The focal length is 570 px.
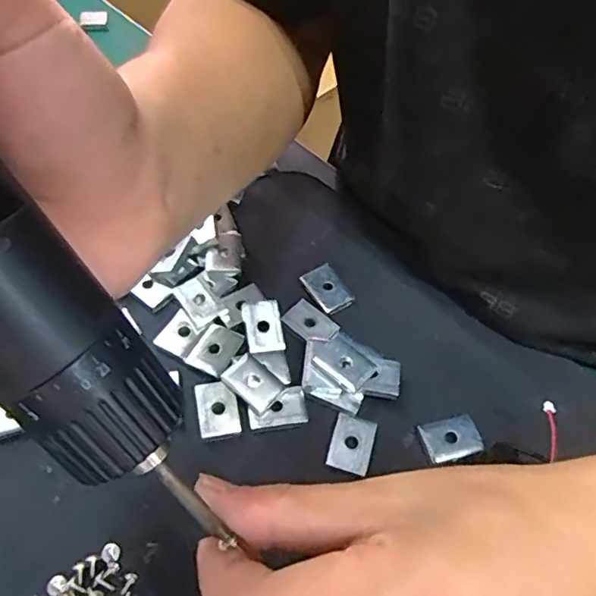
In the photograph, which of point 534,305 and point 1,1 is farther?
point 534,305

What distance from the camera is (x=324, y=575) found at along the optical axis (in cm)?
13.0

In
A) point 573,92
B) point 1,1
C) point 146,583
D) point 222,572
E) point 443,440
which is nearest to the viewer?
point 1,1

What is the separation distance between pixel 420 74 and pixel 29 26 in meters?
0.16

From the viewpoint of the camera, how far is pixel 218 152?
205 millimetres

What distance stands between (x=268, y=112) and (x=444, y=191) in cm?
9.1

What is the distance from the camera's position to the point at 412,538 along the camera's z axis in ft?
0.44

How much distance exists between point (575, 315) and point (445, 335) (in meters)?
0.07

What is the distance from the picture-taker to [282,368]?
29.2 centimetres

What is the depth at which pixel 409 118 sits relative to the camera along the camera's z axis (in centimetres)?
25.5

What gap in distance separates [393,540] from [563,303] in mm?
202

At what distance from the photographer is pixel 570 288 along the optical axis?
0.28m

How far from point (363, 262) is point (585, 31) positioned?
0.18 meters

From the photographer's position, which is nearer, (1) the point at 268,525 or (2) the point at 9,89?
(2) the point at 9,89

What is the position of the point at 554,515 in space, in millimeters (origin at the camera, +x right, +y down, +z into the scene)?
(68, 58, 152)

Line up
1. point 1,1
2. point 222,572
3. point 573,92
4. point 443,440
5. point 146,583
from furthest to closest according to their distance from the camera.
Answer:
point 443,440 → point 146,583 → point 573,92 → point 222,572 → point 1,1

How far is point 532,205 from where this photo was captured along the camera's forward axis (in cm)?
25.3

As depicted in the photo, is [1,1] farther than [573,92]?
No

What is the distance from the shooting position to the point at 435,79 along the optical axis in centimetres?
23.1

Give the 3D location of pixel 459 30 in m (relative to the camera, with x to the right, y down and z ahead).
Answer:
(0.060, -0.100, 0.212)

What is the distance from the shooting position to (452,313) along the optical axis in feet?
1.05

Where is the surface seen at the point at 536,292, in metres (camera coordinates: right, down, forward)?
(0.122, -0.003, 0.292)

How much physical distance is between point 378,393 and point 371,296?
66mm
